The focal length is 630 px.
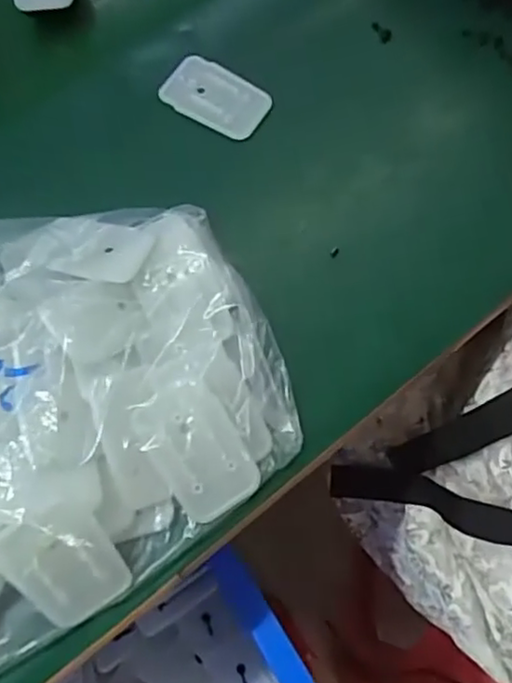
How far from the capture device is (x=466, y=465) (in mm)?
420

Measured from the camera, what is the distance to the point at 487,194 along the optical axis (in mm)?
529

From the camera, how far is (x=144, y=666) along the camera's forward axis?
0.487 metres

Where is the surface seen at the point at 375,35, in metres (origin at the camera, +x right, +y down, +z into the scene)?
(0.085, -0.217, 0.441)

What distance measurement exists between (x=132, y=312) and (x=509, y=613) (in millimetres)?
291

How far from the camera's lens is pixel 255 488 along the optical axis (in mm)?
333

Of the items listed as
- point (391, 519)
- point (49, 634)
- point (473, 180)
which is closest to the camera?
point (49, 634)

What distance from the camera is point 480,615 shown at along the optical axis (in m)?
0.429

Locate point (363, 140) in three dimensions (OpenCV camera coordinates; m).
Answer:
(0.084, -0.157, 0.488)

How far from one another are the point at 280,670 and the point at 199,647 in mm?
103

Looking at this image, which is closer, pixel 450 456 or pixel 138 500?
pixel 138 500

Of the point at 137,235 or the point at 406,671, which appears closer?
the point at 137,235

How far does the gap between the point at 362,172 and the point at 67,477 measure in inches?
13.56

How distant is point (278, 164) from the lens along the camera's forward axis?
50.6 centimetres

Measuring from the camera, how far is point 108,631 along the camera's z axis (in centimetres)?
31.5

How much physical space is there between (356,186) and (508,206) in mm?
129

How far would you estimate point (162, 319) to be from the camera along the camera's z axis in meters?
0.347

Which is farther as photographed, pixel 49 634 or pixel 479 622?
pixel 479 622

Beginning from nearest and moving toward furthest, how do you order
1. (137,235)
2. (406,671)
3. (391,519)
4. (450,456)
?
(137,235) → (450,456) → (391,519) → (406,671)

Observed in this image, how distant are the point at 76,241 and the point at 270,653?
283 millimetres

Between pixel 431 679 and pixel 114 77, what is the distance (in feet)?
1.975

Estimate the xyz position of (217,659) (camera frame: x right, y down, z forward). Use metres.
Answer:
(-0.029, 0.236, 0.476)

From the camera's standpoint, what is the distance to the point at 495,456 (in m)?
0.391
